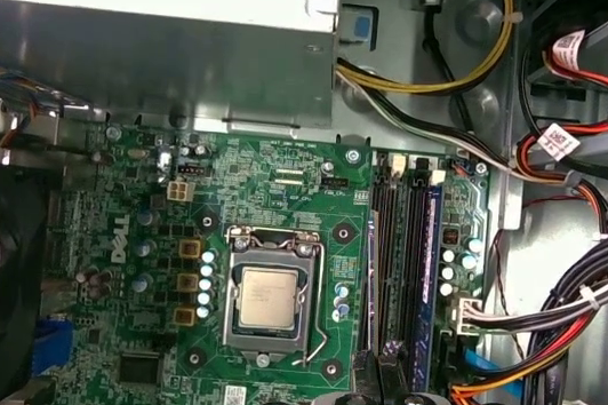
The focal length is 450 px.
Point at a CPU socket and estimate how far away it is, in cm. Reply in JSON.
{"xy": [274, 263], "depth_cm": 24.4}
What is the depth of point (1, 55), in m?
0.16
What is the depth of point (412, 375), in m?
0.23
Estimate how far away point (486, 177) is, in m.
0.26
